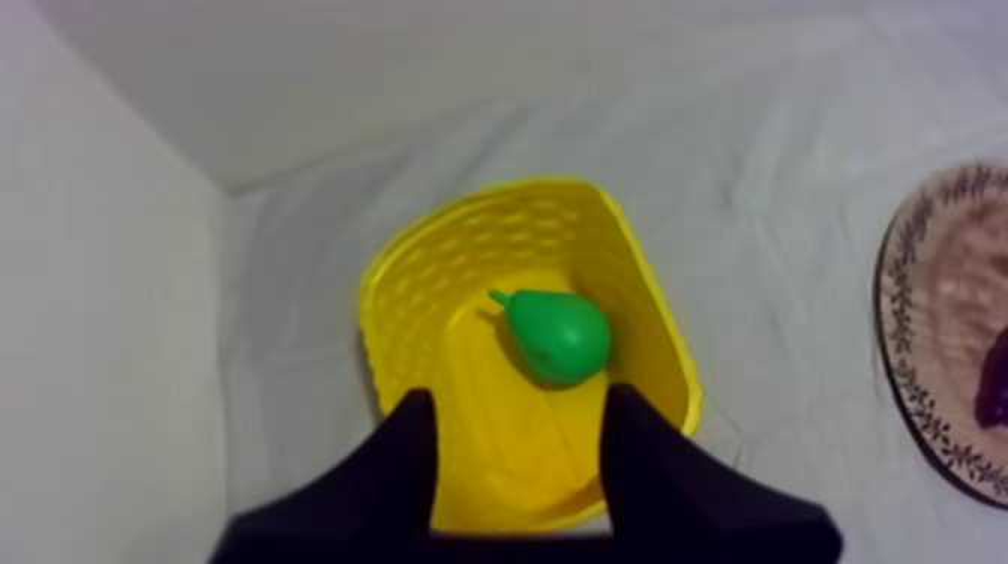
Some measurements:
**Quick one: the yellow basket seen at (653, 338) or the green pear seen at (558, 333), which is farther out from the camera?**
green pear

